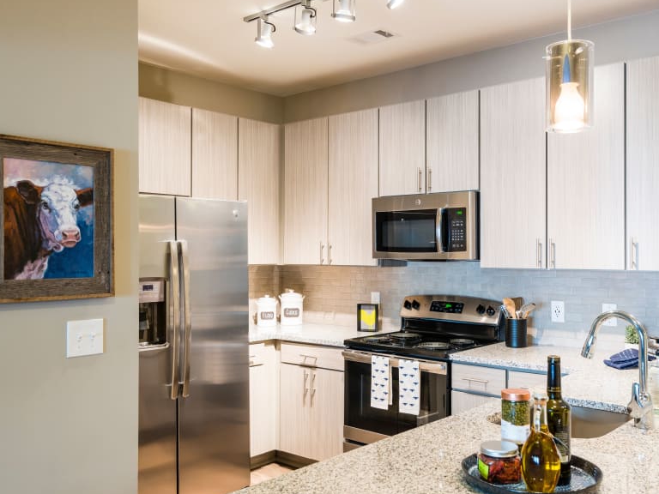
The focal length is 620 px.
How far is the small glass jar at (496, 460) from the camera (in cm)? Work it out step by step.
Opposite edges: (499, 440), (499, 484)
Actual size: about 9.4 cm
Size in the image = 484 - 440 = 44 px
Distance = focal length * actual size / size in the image = 620 * 9.4 / 44 = 132.5 cm
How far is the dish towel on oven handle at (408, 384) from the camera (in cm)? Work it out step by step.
Opposite edges: (409, 359), (409, 414)
Actual size: about 30.2 cm
Size in the image = 414 - 359 = 55 px
Distance = focal length * actual size / size in the image = 620 * 30.2 / 55 = 340.4 cm
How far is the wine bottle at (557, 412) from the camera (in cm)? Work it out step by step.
Opposite edges: (557, 355), (561, 486)
Actual size: about 29.4 cm
Size in the image = sqrt((561 - 557)^2 + (486 - 355)^2) = 131 px
Distance = focal length * actual size / size in the image = 620 * 29.4 / 131 = 139.1 cm
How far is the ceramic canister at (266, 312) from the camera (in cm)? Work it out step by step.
Opposite edges: (266, 294), (266, 326)
Actual size: about 23.5 cm
Size in the image = 326 - 294 = 32 px
Distance = focal length * actual size / size in the image = 620 * 23.5 / 32 = 455.3 cm
